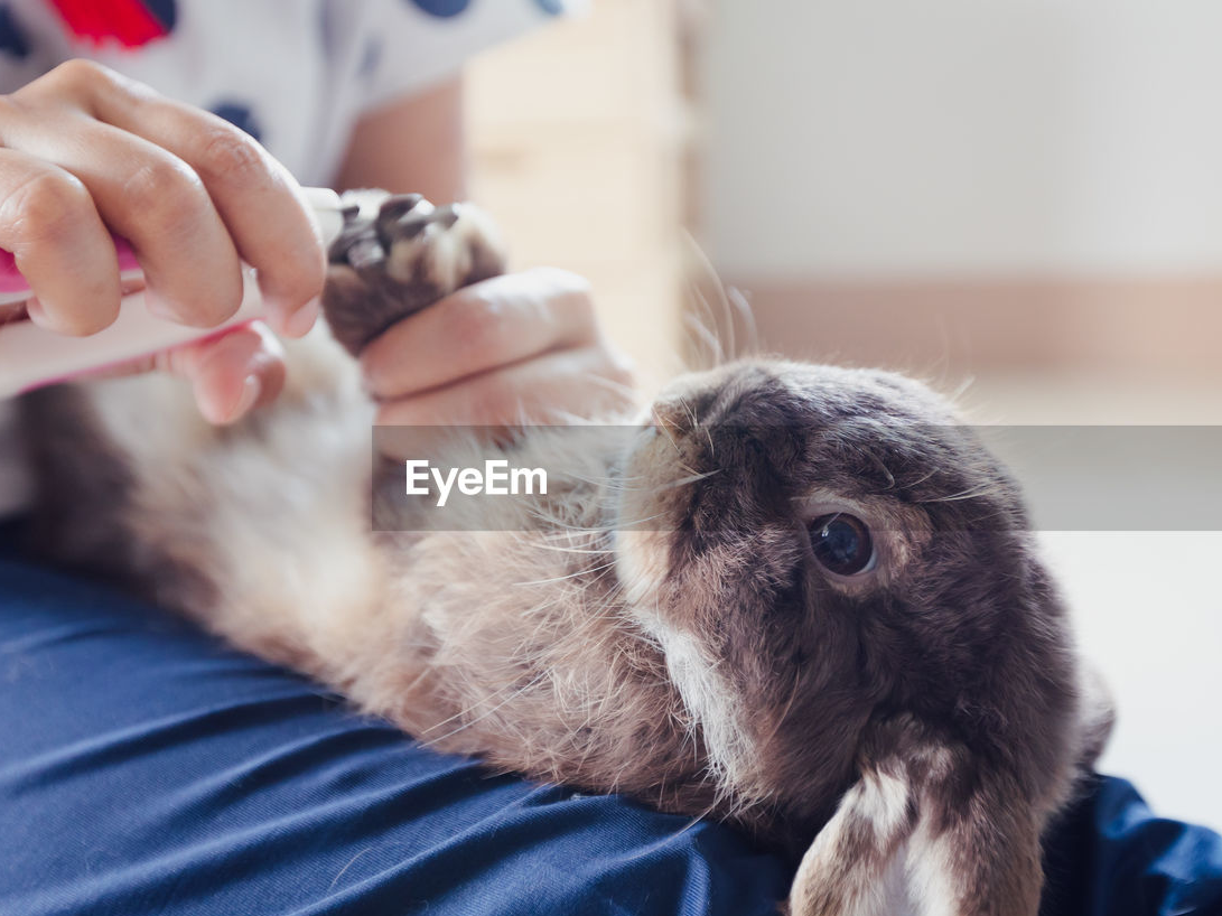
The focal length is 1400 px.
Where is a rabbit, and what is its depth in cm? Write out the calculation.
Location: (634, 597)
Opposite edges: (33, 399), (1090, 751)
Size in pixels = √((1090 - 33)² + (751 - 399)²) = 1114 px
Actual size ≈ 25.6 cm
Depth = focal length · actual size / size in pixels = 1400 · 25.6 / 1114 = 32.2 cm
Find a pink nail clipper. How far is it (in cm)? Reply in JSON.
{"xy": [83, 354], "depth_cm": 28.5}
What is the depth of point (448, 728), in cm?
33.4
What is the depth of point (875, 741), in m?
0.302
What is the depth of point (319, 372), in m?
0.433
